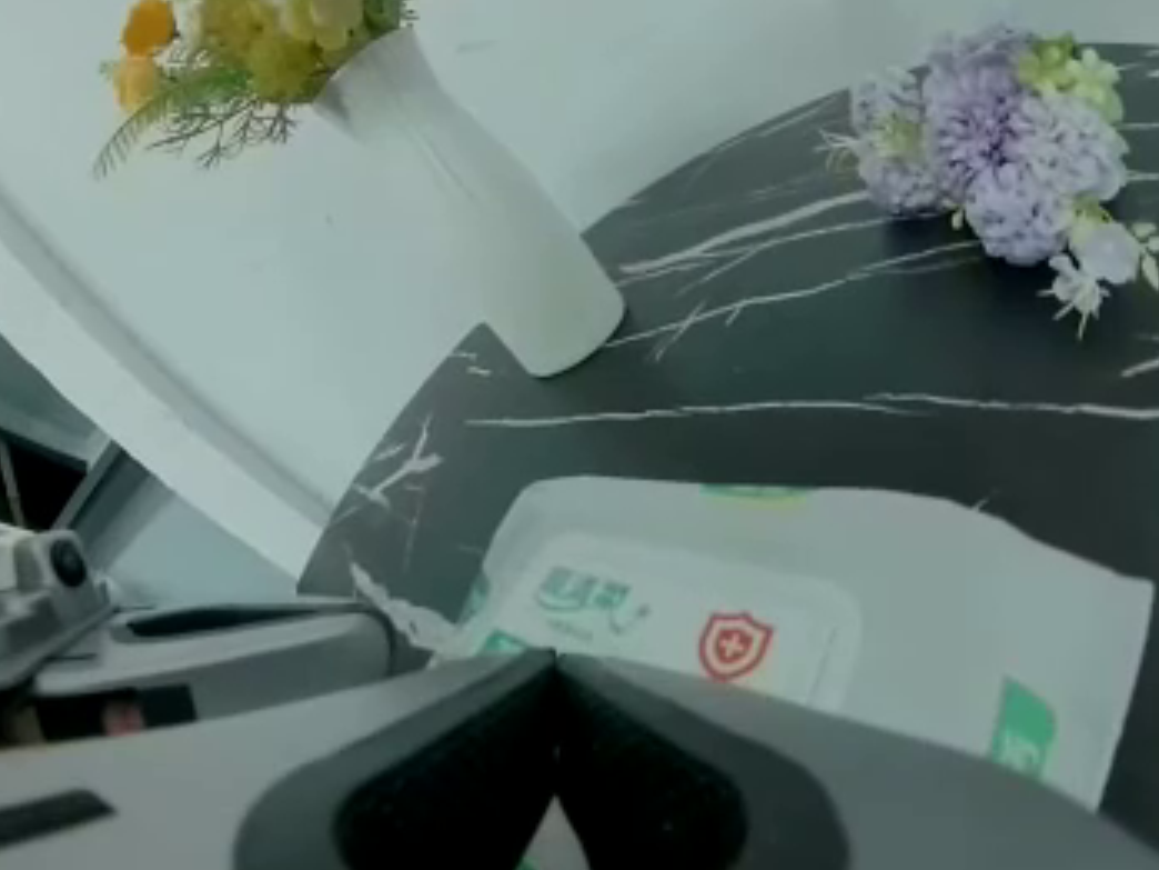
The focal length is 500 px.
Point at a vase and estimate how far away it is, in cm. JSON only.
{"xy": [477, 211], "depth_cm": 29.2}
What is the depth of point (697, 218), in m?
0.402
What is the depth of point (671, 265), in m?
0.372
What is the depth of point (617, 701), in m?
0.087
